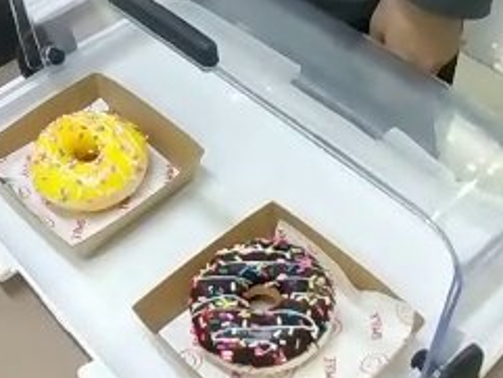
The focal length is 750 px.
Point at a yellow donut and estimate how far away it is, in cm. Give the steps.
Pixel: (90, 159)
Endpoints: (30, 161), (147, 161)
Size in pixels = 147 - 30 = 117 px
Actual size ~ 9.1 cm
Depth = focal length * actual size / size in pixels = 750 * 9.1 / 117 = 58.3 cm
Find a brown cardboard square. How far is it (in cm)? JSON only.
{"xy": [163, 134], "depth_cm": 59.2}
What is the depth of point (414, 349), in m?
0.456
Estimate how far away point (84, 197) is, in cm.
55.2
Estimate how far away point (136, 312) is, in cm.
48.4
